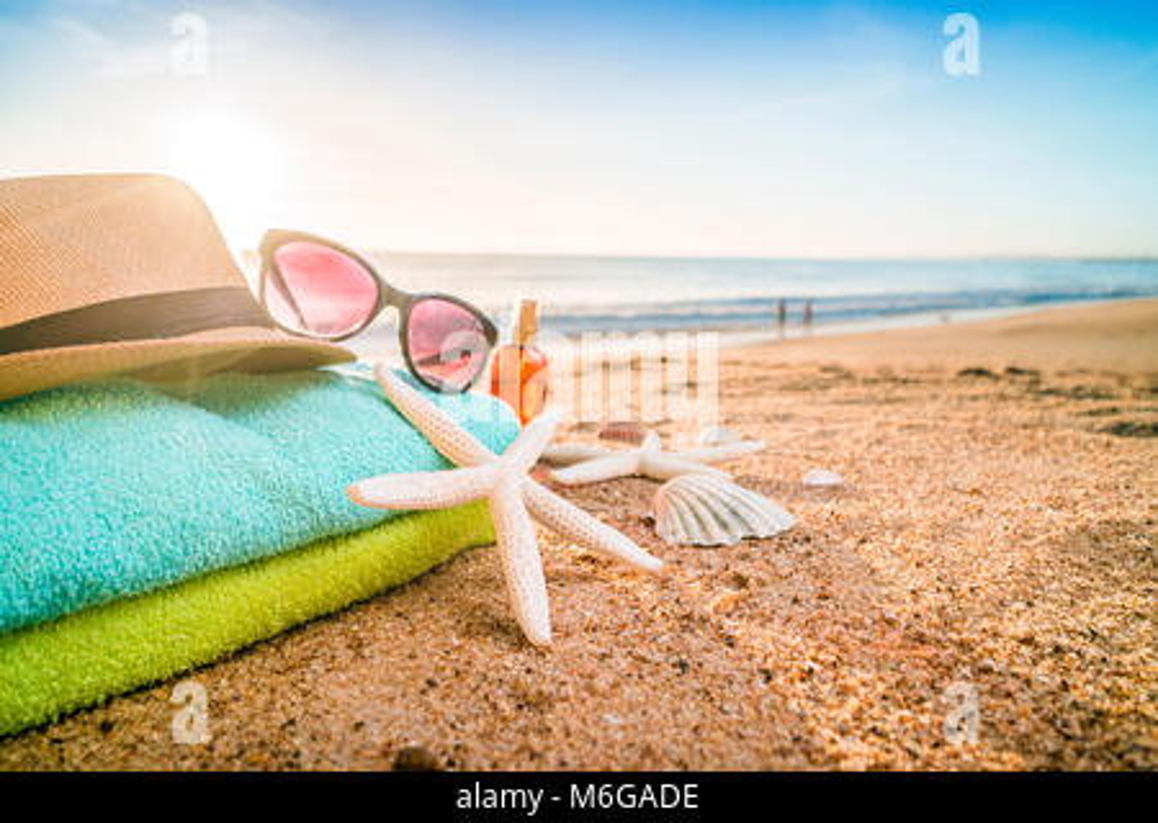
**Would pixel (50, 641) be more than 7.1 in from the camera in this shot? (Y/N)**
Y

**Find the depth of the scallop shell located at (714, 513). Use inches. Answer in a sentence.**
The scallop shell located at (714, 513) lies at roughly 19.9 in from the camera.

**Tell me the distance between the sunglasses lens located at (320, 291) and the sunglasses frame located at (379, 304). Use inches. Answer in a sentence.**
The sunglasses lens located at (320, 291) and the sunglasses frame located at (379, 304) are 1.2 in apart.

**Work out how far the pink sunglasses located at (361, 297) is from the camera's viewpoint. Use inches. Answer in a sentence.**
The camera is separated from the pink sunglasses located at (361, 297) by 18.0 in.

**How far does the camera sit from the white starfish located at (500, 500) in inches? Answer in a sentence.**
Looking through the camera, the white starfish located at (500, 500) is about 15.9 in away.

